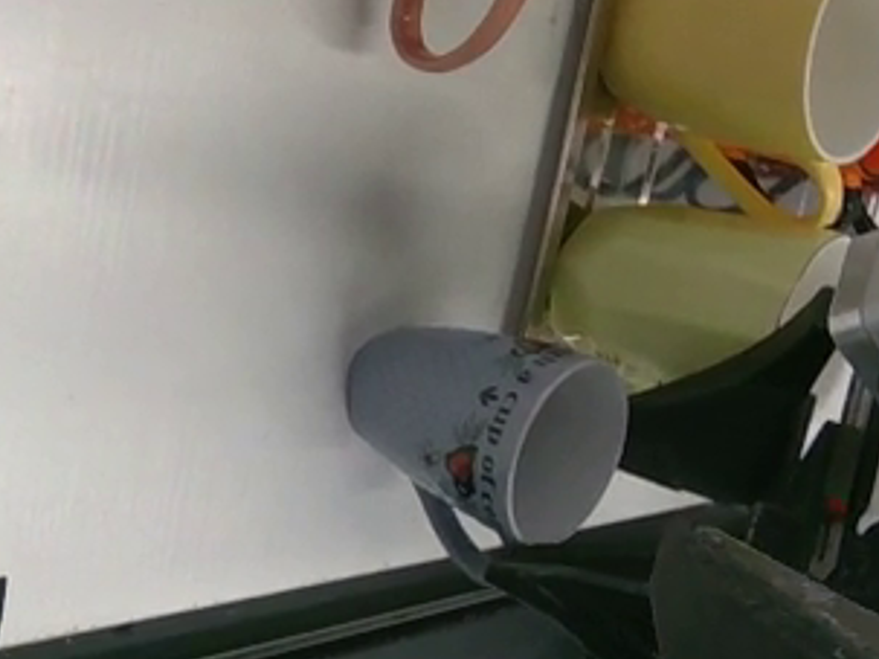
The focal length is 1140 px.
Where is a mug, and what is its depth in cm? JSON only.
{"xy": [483, 431], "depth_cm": 37.6}
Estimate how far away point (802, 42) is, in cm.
39.8
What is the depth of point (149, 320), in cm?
35.8
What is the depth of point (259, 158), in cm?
36.8
